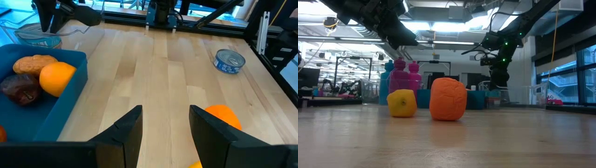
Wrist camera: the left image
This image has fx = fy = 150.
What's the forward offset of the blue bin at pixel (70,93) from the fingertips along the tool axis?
6.7 inches
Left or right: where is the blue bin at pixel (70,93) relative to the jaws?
Left
